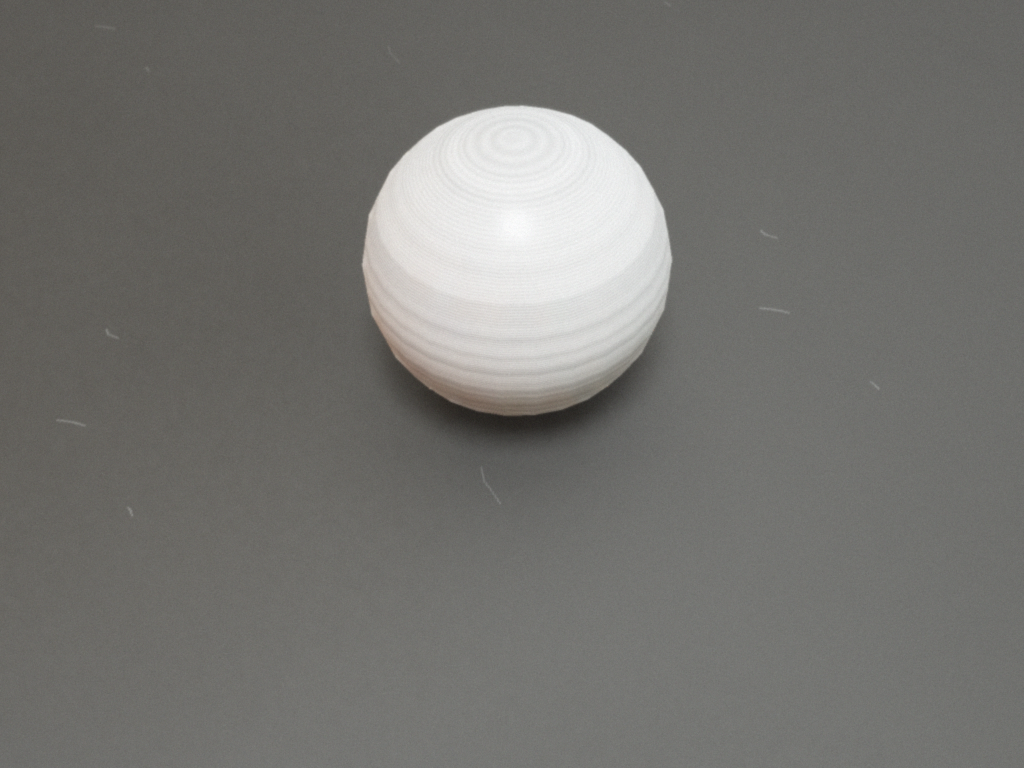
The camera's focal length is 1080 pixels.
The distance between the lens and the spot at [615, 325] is 215 mm.
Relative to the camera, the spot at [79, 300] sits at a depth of 280 mm.
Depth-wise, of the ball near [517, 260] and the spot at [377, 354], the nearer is the ball near [517, 260].
